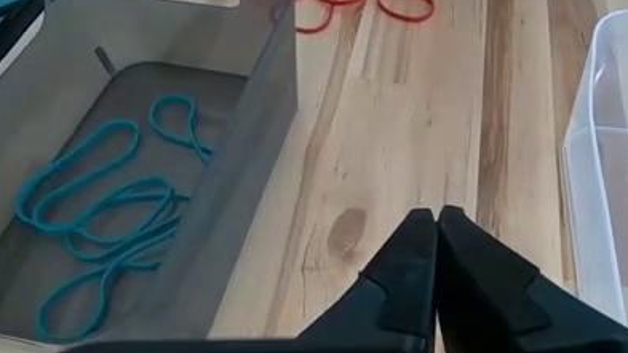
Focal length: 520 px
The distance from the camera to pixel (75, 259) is 276 mm.
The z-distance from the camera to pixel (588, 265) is 244 mm.
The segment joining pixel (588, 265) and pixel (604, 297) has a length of 17 mm.
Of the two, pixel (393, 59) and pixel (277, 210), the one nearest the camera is pixel (277, 210).
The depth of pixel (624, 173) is 269 mm.
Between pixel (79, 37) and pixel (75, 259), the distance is 128 mm.
